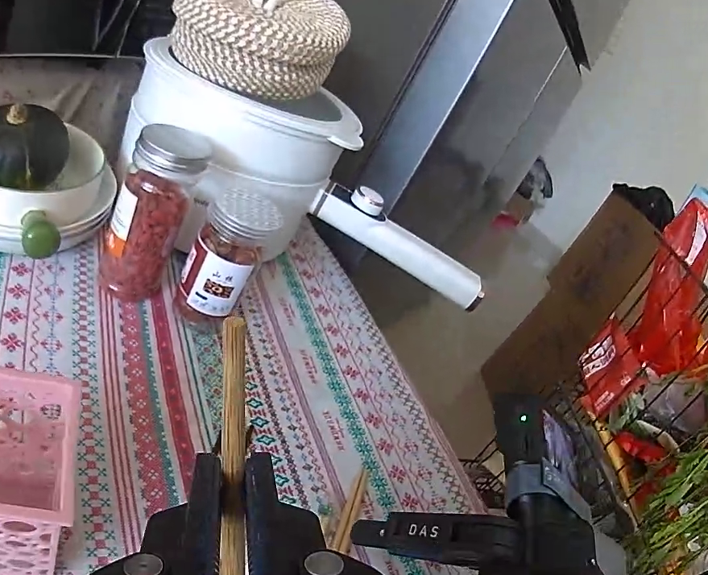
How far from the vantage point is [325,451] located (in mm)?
396

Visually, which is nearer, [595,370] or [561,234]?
[595,370]

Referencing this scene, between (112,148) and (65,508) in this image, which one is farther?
(112,148)

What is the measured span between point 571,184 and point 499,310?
5.108 feet

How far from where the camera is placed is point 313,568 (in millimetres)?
72

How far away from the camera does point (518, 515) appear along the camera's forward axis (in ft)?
0.759

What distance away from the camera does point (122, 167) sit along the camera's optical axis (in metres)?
0.452

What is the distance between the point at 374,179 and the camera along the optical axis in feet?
2.276

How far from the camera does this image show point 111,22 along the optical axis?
492 millimetres

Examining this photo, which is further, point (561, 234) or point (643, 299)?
point (561, 234)

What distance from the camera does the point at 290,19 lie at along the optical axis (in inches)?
15.74

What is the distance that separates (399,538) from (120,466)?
18.7cm

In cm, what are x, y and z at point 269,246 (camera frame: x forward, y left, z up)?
(52.2, 8.9, 4.4)

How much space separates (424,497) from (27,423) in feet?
1.088

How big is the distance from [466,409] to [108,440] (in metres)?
1.039

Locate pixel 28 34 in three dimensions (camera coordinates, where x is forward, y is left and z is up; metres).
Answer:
(0.417, 0.341, 0.305)

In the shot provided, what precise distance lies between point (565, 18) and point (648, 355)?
645 mm

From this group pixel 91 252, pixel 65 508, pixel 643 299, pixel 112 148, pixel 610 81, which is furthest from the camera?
pixel 610 81

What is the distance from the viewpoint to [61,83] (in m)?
0.525

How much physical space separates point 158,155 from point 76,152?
15.2cm

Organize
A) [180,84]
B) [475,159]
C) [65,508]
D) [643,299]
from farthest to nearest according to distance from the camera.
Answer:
[475,159], [643,299], [180,84], [65,508]

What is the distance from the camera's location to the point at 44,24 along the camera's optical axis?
425 millimetres

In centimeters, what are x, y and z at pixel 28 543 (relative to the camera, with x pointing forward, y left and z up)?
(16.6, 14.3, -11.6)
